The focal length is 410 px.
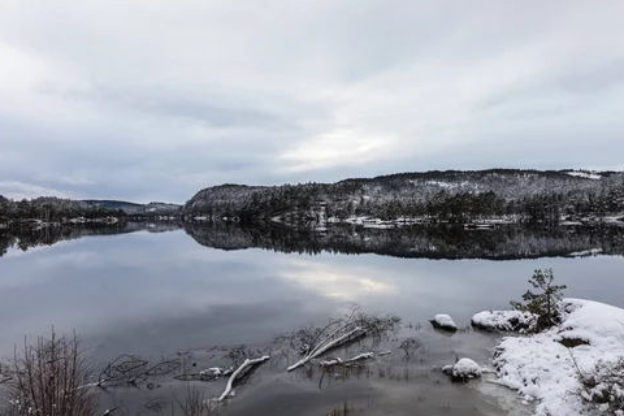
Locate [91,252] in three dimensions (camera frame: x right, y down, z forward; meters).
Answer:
(-39.82, 8.33, 76.09)

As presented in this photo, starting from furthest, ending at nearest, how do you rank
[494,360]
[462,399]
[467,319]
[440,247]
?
[440,247] > [467,319] > [494,360] > [462,399]

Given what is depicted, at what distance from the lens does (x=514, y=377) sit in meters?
16.6

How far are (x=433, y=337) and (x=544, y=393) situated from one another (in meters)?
8.96

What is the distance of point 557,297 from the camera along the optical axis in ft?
82.2

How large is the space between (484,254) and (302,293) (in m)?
38.3

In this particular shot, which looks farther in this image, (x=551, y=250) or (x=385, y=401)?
(x=551, y=250)

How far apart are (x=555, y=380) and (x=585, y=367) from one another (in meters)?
1.37

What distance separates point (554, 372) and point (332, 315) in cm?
1616

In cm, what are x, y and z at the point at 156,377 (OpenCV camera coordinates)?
(-688, 759, 1844)

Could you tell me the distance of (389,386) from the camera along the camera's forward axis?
16.5m

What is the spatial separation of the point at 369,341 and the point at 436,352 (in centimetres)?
391

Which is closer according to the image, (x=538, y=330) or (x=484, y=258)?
(x=538, y=330)

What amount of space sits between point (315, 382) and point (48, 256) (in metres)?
67.5

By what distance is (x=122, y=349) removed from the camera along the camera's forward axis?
74.9 feet

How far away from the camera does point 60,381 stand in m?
11.4

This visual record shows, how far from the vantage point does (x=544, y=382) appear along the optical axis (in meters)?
15.6

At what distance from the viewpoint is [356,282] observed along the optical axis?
43.3 m

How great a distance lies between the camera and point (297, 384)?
1718 centimetres

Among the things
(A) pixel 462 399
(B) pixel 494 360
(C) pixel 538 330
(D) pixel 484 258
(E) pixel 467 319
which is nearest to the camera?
(A) pixel 462 399

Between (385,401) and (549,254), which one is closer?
(385,401)

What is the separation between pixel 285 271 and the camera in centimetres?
5235

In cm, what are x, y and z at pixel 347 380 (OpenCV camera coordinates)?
(156, 743, 1739)
